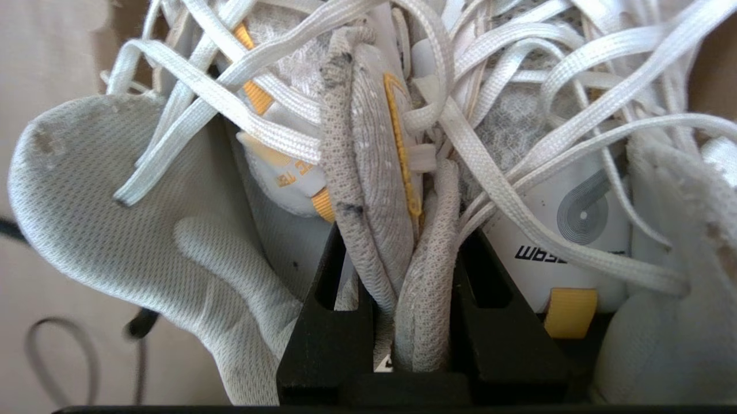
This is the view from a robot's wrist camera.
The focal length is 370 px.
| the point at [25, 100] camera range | 452 mm |
